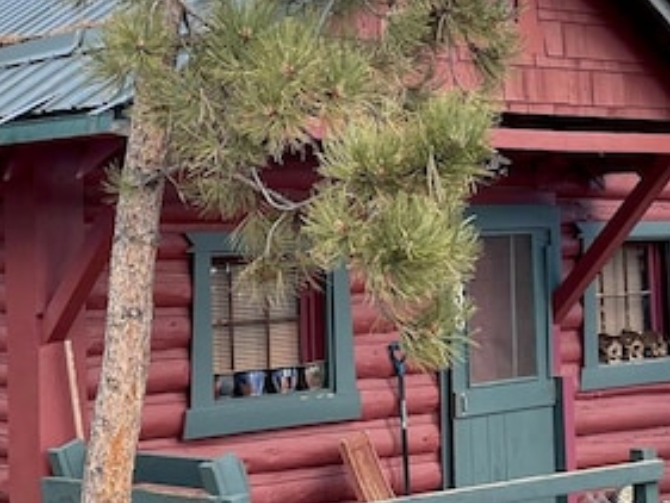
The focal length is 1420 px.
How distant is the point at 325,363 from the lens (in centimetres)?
881

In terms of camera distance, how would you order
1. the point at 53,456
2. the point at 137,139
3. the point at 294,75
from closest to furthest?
1. the point at 294,75
2. the point at 137,139
3. the point at 53,456

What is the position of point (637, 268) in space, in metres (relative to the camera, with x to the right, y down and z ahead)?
(2.32, 0.12, 11.19)

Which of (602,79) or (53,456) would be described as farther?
(602,79)

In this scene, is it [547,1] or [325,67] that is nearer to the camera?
[325,67]

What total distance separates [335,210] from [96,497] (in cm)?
146

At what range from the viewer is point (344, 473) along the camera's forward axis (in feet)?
28.8

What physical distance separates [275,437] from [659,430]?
3.73 meters

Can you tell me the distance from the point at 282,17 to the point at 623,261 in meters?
6.72

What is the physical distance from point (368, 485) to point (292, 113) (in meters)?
4.58

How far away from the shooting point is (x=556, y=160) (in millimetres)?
10148

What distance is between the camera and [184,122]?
4.68 meters

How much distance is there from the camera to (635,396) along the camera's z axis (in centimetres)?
1088

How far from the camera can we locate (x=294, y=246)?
199 inches

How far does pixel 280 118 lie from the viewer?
170 inches

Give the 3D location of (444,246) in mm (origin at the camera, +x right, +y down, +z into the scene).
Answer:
(315, -15, 4153)

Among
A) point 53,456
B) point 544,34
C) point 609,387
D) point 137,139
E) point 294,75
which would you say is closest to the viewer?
point 294,75

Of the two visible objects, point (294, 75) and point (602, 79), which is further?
point (602, 79)

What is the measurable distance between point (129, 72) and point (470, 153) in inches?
48.2

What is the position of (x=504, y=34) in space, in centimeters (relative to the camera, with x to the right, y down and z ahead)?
(66, -85, 557)

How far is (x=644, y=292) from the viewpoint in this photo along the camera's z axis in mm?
11202

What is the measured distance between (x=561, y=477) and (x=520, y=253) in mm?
2556

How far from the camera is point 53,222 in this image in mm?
7570
